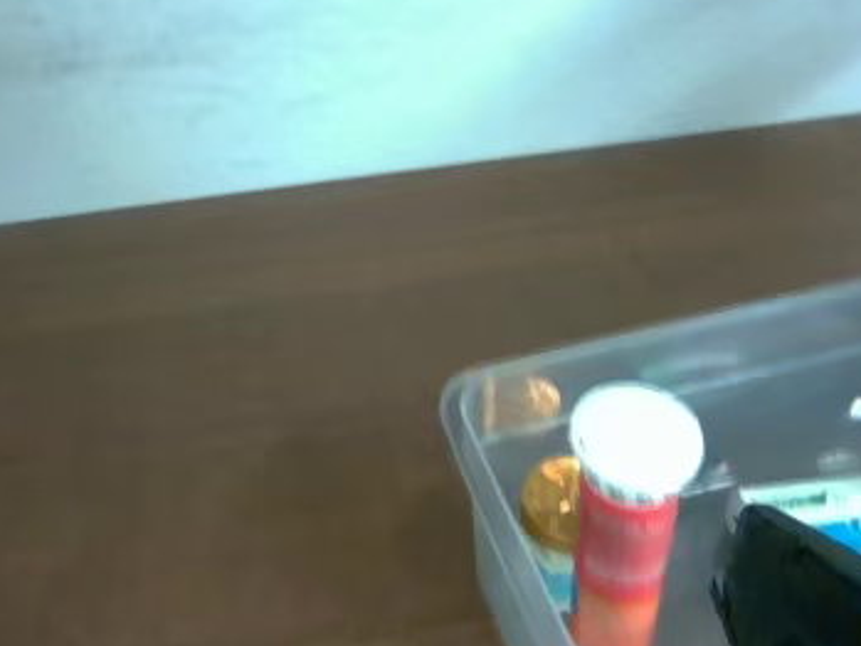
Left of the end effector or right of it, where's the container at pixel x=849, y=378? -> right
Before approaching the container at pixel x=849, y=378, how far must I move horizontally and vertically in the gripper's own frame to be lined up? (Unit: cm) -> right 22 cm, then down 13 cm
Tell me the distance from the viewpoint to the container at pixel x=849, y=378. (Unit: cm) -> 35 cm
